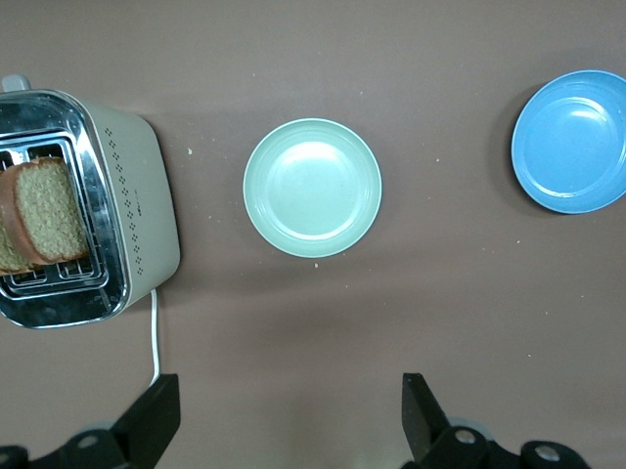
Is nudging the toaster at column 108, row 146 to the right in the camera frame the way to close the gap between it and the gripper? yes
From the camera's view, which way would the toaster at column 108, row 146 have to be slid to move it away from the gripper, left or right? left
